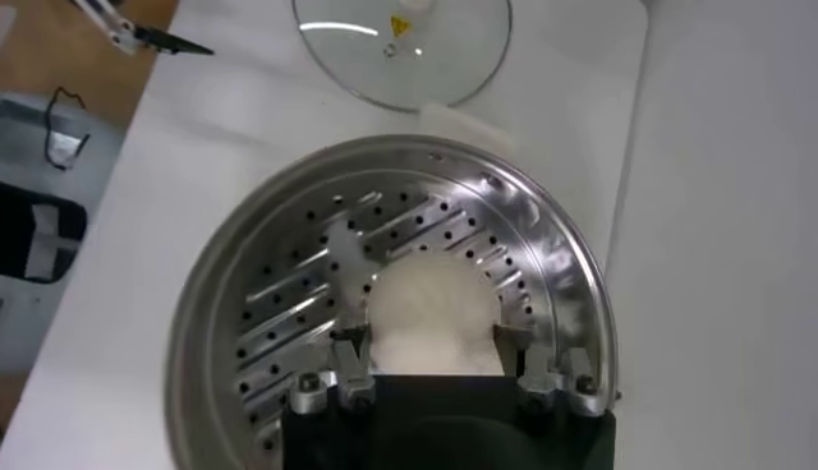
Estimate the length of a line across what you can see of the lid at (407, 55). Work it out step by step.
Real span ≈ 25.1 cm
Endpoints: (313, 55), (504, 55)
Apparent span = 504 − 313 = 191 px
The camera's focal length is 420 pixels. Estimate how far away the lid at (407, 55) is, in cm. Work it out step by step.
Distance from the camera = focal length × real span / apparent span = 420 × 25.1 / 191 = 55.2 cm
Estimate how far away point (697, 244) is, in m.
0.447
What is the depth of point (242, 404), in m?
0.307
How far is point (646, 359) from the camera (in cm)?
47.0
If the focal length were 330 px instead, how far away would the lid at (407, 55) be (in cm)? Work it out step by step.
Distance from the camera = focal length × real span / apparent span = 330 × 25.1 / 191 = 43.4 cm
